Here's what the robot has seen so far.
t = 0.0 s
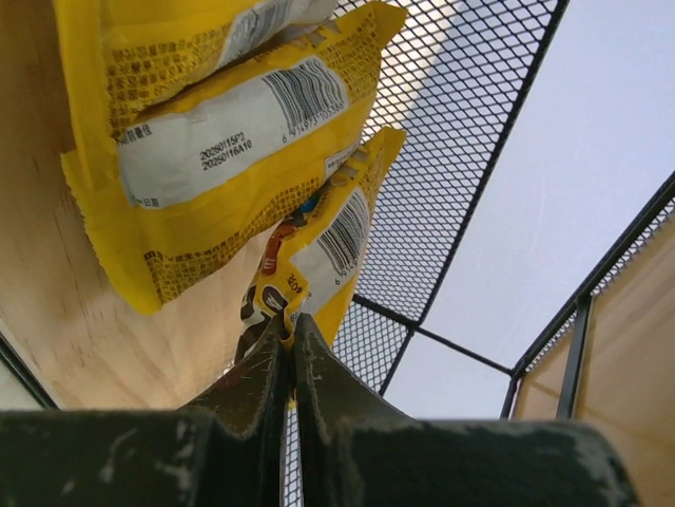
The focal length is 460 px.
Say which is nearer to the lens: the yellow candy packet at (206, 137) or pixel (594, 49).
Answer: The yellow candy packet at (206, 137).
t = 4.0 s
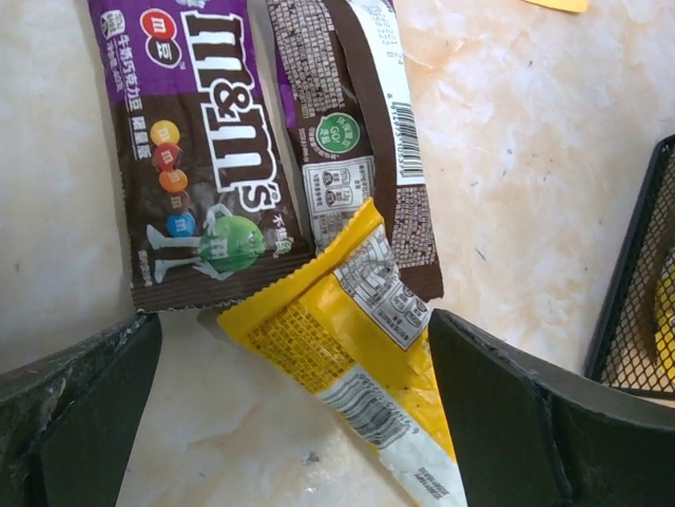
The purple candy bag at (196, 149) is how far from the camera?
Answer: Around 14.6 cm.
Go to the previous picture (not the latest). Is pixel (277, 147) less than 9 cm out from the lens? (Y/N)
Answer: N.
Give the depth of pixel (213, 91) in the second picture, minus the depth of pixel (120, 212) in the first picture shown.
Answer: 4.6 cm.
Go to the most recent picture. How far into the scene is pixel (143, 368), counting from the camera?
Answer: Around 12.9 cm.
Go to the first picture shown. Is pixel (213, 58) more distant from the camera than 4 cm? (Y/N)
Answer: Y.
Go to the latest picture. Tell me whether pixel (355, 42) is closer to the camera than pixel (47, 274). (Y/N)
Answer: N.
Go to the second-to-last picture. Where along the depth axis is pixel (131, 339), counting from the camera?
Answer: Around 15.0 cm.
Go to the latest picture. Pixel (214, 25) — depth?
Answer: Around 15.5 cm.
